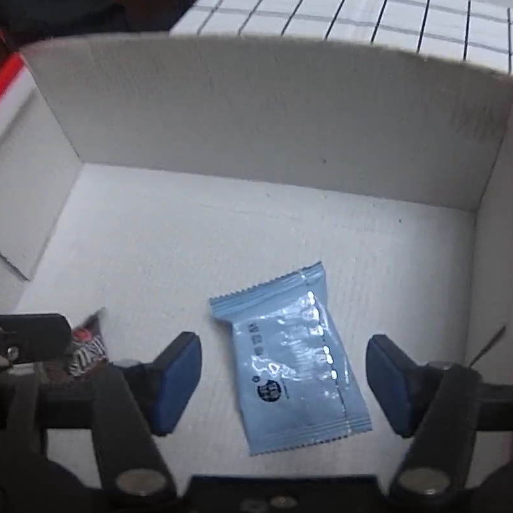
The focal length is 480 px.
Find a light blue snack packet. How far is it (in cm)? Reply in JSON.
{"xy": [300, 396], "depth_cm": 22.3}
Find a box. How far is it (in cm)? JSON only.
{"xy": [139, 176], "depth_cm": 32.0}
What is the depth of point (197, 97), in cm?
25.5
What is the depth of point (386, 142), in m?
0.248
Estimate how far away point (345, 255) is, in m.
0.273
